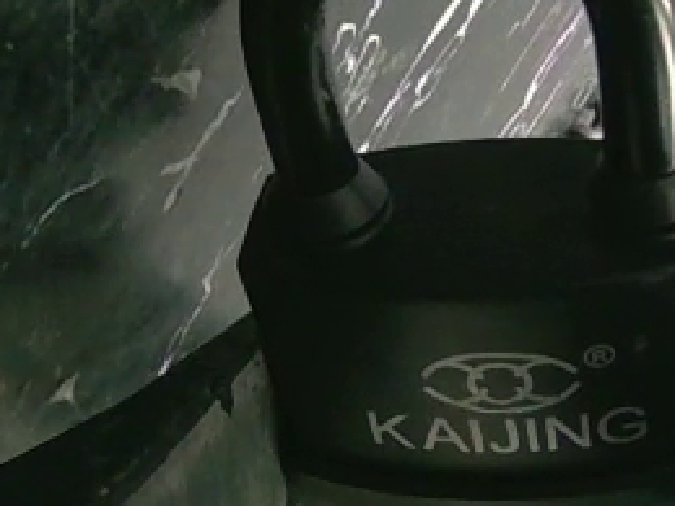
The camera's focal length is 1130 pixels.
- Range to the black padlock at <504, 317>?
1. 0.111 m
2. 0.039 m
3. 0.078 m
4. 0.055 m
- 1. 0.111 m
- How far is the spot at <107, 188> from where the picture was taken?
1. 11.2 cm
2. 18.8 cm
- 1. 11.2 cm
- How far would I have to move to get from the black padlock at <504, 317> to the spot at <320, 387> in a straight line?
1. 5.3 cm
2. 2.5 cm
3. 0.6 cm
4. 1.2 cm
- 2. 2.5 cm
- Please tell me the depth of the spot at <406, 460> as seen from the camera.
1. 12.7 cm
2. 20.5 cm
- 1. 12.7 cm
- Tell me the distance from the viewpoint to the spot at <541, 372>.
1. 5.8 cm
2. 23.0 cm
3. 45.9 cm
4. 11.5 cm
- 4. 11.5 cm
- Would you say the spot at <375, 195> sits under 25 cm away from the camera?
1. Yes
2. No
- 1. Yes
